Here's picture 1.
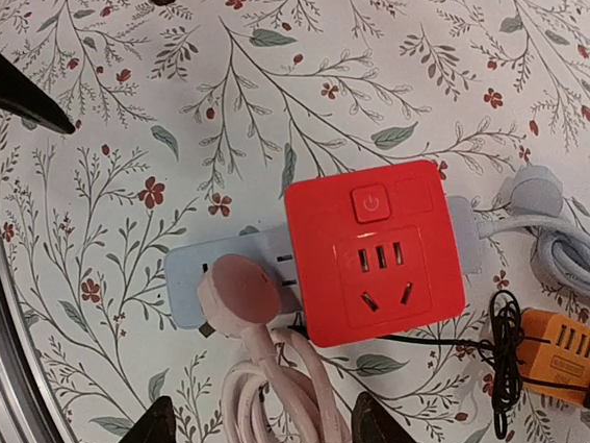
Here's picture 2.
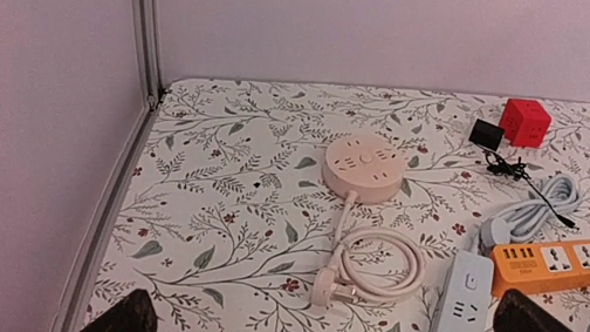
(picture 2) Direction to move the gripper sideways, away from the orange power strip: left.
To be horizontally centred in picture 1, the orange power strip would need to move left.
